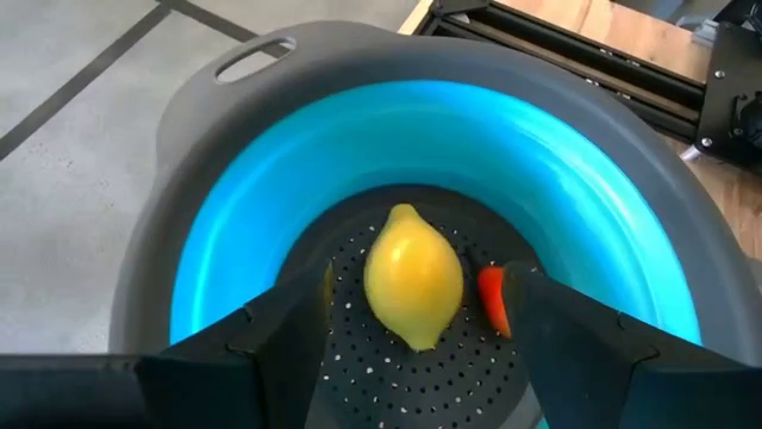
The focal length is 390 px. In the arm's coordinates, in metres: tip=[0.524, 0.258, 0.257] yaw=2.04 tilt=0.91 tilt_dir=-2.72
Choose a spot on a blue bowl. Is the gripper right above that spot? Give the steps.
Blue bowl: pixel (239, 227)
Spot straight below the gripper: (399, 341)
Gap right in the picture ≈ -0.066 m
Gap up in the picture ≈ 0.037 m
Picture right, in the arm's axes = (cos(yaw), sin(yaw)) = (cos(2.04), sin(2.04)) = (-0.452, 0.892)
Picture up, in the arm's axes = (-sin(yaw), cos(yaw)) = (-0.892, -0.452)
Move = gap right × picture right + gap up × picture up = -0.066 × (-0.452, 0.892) + 0.037 × (-0.892, -0.452) = (-0.003, -0.076) m
Goal = tip + move = (0.524, 0.258) + (-0.003, -0.076) = (0.521, 0.182) m
Length of the move = √((-0.003)² + (-0.076)²) = 0.076 m
Lined up (within 0.02 m)? 0.076 ≥ 0.02, so no
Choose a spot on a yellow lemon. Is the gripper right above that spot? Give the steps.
Yellow lemon: pixel (412, 278)
Spot straight below the gripper: (399, 341)
Gap right in the picture ≈ 0.004 m
Gap up in the picture ≈ 0.019 m
Picture right, in the arm's axes = (cos(yaw), sin(yaw)) = (cos(2.04), sin(2.04)) = (-0.452, 0.892)
Picture up, in the arm's axes = (-sin(yaw), cos(yaw)) = (-0.892, -0.452)
Move = gap right × picture right + gap up × picture up = 0.004 × (-0.452, 0.892) + 0.019 × (-0.892, -0.452) = (-0.019, -0.005) m
Goal = tip + move = (0.524, 0.258) + (-0.019, -0.005) = (0.505, 0.253) m
Length of the move = √((-0.019)² + (-0.005)²) = 0.01965 m
Lined up (within 0.02 m)? 0.01965 < 0.02, so yes
